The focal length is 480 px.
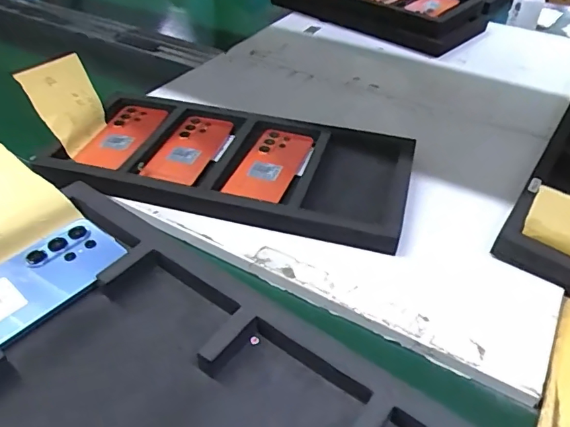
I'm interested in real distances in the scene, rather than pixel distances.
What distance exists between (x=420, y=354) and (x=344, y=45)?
2.384 ft

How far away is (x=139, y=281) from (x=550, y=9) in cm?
128.8

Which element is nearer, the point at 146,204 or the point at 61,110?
the point at 146,204

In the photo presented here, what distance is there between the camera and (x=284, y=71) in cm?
92.6

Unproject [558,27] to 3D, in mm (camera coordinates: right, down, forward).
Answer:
(664, -452, 1164)

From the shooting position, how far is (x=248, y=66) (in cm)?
97.2

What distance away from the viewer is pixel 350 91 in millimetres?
916

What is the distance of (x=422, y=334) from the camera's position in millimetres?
474

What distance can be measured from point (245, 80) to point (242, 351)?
2.267ft

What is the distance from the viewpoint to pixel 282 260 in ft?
1.782

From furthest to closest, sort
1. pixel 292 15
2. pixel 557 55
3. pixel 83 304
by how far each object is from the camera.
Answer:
pixel 292 15 → pixel 557 55 → pixel 83 304

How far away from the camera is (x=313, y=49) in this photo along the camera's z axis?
3.226 ft

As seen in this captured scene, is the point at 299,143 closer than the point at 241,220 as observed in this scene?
No

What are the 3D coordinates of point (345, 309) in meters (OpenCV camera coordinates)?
(0.063, 0.099, 0.497)

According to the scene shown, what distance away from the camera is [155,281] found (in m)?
0.412

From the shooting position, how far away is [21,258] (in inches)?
16.56

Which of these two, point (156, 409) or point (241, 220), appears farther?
point (241, 220)

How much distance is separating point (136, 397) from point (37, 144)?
1.465 feet

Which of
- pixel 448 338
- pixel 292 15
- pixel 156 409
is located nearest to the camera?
pixel 156 409

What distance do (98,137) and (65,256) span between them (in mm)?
338

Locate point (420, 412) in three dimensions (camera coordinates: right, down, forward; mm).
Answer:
(86, 126, 304)

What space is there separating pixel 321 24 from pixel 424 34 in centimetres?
23.1

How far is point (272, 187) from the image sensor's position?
0.623m
